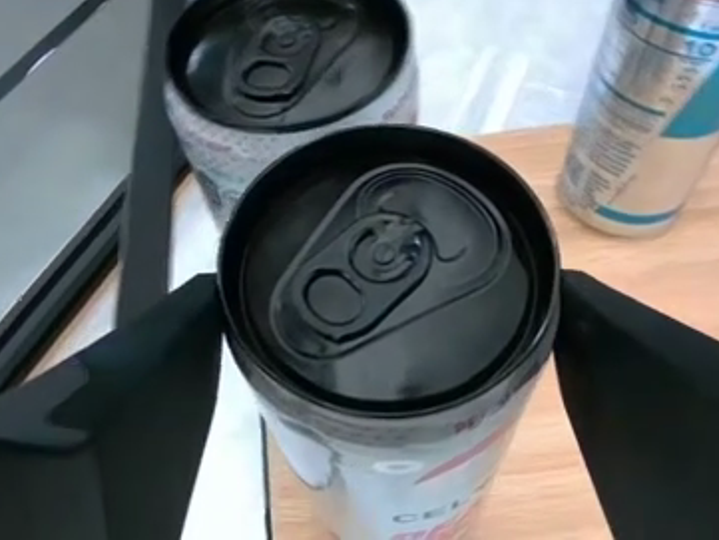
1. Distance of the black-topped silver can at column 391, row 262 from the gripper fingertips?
Something like 11 mm.
